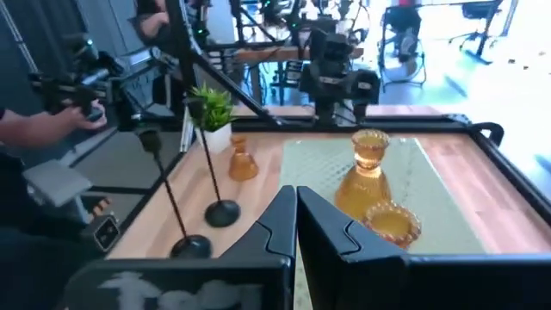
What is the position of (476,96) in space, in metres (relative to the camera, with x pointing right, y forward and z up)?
(2.160, 2.980, 0.632)

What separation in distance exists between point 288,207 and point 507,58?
519.6cm

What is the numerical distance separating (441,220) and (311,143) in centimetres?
21.9

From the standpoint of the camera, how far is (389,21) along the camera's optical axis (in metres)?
3.511

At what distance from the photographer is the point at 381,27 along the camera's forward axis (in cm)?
351.7

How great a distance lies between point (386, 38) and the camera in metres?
3.411

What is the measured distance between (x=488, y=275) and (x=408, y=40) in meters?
3.863

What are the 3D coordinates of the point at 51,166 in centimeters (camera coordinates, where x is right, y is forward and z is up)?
(-69.0, 85.7, -3.6)

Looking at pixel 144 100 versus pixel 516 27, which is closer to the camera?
pixel 144 100

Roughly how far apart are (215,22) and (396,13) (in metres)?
2.642

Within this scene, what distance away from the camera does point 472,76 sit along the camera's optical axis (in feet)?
11.458

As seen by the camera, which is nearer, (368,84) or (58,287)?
(368,84)

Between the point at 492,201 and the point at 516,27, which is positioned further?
the point at 516,27

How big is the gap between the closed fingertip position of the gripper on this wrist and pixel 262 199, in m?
0.466

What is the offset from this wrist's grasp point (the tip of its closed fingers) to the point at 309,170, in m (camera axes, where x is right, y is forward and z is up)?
(0.040, 0.304, -0.003)

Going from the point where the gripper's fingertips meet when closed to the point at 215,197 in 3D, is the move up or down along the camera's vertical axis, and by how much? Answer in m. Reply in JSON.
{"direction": "down", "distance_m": 0.070}

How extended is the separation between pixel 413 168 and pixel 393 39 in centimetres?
351.9

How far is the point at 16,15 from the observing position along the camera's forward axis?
211.5 cm

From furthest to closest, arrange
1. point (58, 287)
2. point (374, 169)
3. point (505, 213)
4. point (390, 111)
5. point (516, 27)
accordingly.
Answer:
1. point (516, 27)
2. point (390, 111)
3. point (58, 287)
4. point (505, 213)
5. point (374, 169)

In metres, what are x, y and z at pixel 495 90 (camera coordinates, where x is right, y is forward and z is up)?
(2.421, 3.050, 0.704)

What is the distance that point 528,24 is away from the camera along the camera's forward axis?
3.885 metres

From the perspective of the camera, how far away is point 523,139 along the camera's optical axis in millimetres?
2223

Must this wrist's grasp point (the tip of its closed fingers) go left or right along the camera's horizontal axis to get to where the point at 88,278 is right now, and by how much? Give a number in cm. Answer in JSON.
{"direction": "left", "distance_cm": 3.3}

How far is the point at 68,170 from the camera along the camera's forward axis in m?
0.827

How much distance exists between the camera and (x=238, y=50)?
177.7 cm

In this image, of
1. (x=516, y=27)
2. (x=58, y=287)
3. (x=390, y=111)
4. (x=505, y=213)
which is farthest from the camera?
(x=516, y=27)

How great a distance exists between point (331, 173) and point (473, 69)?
14.254 ft
